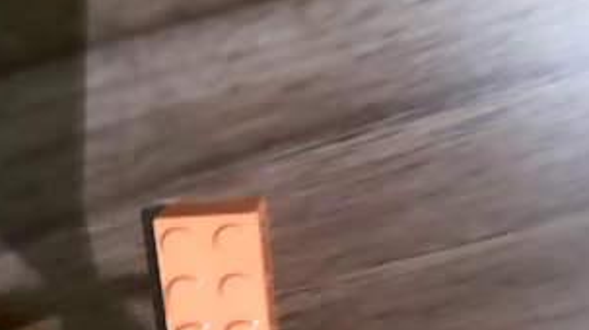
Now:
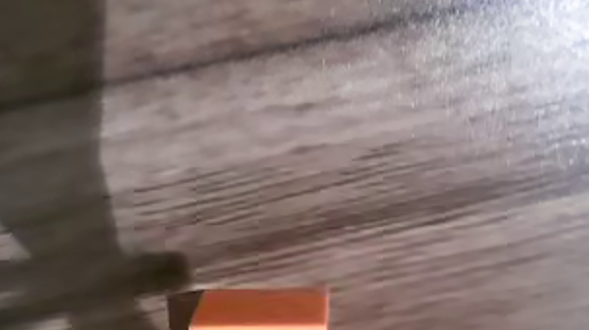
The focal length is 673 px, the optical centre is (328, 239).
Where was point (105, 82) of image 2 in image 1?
[88, 44]
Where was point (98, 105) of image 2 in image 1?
[82, 63]
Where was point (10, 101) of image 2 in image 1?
[17, 64]
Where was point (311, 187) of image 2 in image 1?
[244, 116]
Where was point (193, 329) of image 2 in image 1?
[157, 221]
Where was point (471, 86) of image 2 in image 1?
[356, 31]
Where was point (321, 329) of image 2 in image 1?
[253, 214]
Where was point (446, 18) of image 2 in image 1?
out of view
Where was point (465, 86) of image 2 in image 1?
[352, 31]
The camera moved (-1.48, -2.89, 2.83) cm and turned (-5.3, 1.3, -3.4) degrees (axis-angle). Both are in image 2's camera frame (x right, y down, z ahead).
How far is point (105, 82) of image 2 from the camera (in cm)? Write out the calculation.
Same point in image 1: (88, 44)
Lens distortion: small
Corrected for the turn = (88, 44) rotated by (5.3, -1.3, 3.4) degrees = (77, -43)
Disparity in y = -43 - 82 = -125 px
Pixels from centre = -43 - 239 = -282 px
Depth = (focal length · move down - pixels from centre · move ahead) / disparity = (673 · (-2.89) - (-282) · 2.83) / (-125) = (-1944.97 - (-798.06)) / (-125) = -1146.91 / (-125) = 9.2 cm
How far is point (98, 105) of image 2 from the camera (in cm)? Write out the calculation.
Same point in image 1: (82, 63)
Lens distortion: small
Corrected for the turn = (82, 63) rotated by (5.3, -1.3, 3.4) degrees = (70, -23)
Disparity in y = -23 - 105 = -128 px
Pixels from centre = -23 - 239 = -262 px
Depth = (focal length · move down - pixels from centre · move ahead) / disparity = (673 · (-2.89) - (-262) · 2.83) / (-128) = (-1944.97 - (-741.46)) / (-128) = -1203.51 / (-128) = 9.4 cm
